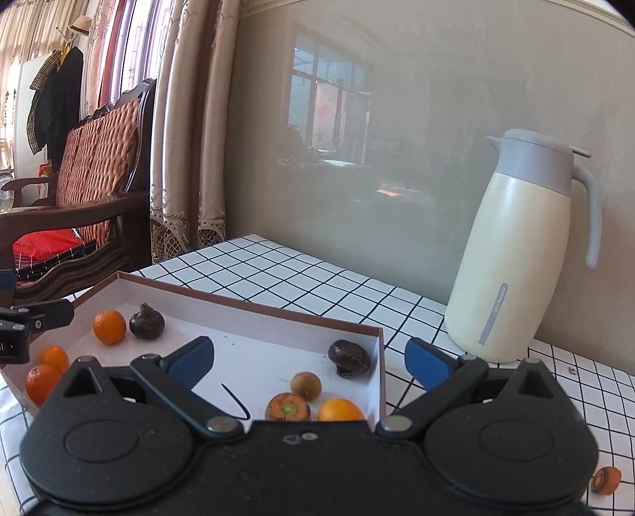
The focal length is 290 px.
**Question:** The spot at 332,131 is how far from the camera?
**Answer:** Estimated at 50 cm.

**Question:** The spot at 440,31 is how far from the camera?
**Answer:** Estimated at 32 cm.

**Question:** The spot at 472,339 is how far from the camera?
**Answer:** Estimated at 31 cm.

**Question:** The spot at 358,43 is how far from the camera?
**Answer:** Estimated at 41 cm.

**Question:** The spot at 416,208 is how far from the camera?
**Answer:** Estimated at 45 cm.

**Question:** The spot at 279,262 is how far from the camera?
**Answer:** Estimated at 52 cm.

